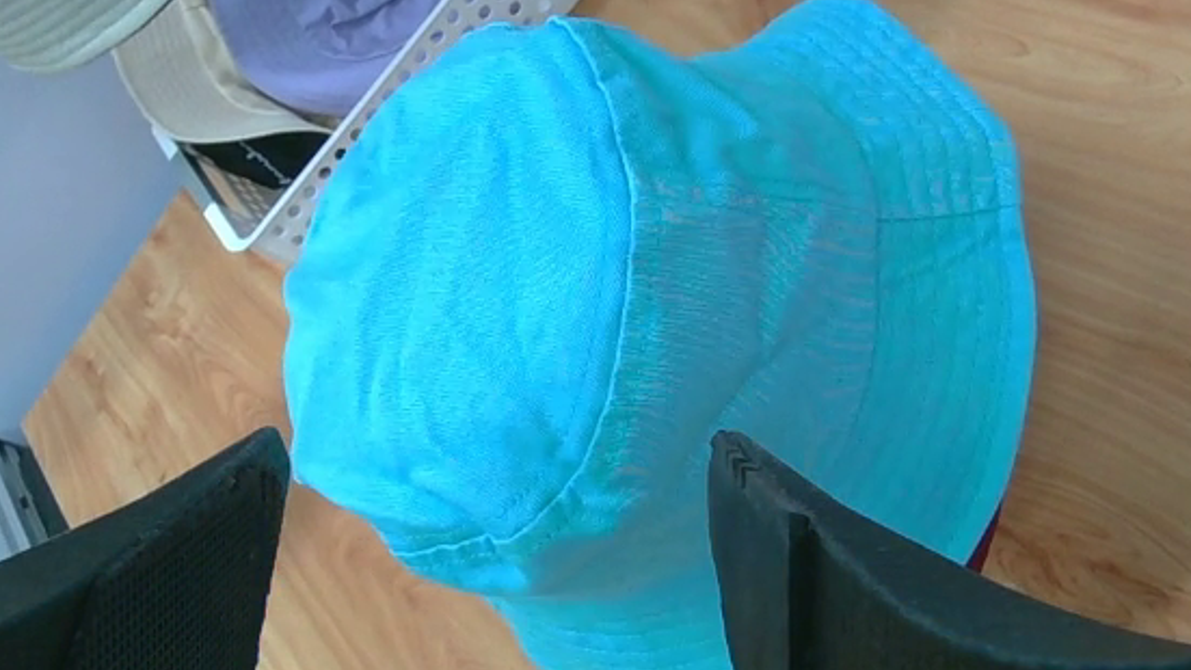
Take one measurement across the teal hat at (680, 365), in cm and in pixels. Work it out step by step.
Actual span ~ 20.3 cm
Opposite edges: (287, 401), (1034, 334)
Apparent span = sqrt((1034 - 287)**2 + (401 - 334)**2) = 750 px
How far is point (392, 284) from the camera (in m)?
0.229
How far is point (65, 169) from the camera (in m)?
0.766
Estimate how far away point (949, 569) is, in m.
0.091
